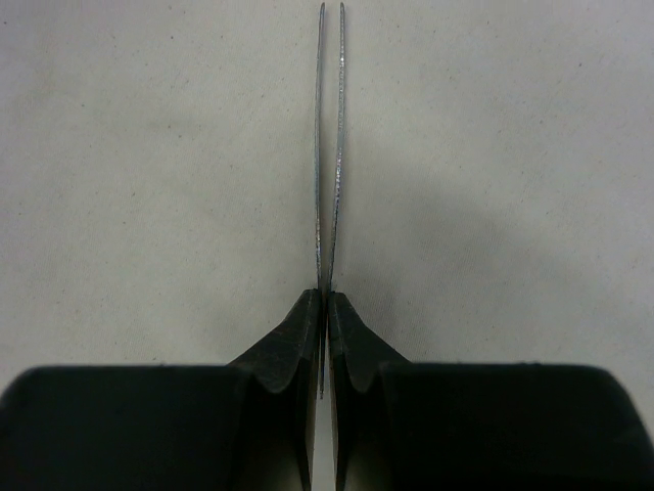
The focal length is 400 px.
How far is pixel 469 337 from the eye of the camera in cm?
14.7

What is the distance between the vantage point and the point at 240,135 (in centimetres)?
14.2

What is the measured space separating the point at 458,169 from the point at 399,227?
2.9 cm

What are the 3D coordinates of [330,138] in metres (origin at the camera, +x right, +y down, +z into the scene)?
(0.002, -0.037, 0.141)

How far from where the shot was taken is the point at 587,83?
0.443 feet

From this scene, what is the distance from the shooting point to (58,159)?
14.6cm

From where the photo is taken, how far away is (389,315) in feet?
0.485

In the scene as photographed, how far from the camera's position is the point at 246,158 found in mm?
143

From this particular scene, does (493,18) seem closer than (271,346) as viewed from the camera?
No

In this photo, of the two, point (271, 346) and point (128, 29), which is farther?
point (128, 29)

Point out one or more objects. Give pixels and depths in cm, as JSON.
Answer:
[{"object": "tweezers", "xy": [339, 153], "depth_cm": 14.1}]

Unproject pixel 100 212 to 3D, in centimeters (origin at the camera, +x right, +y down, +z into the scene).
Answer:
(-8.3, -1.2, 14.7)

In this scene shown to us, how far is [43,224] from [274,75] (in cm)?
10.2

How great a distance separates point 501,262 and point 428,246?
0.027 metres

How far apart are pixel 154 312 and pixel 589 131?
169 mm

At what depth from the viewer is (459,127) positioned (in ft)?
0.454

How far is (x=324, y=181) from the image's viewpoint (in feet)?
0.466
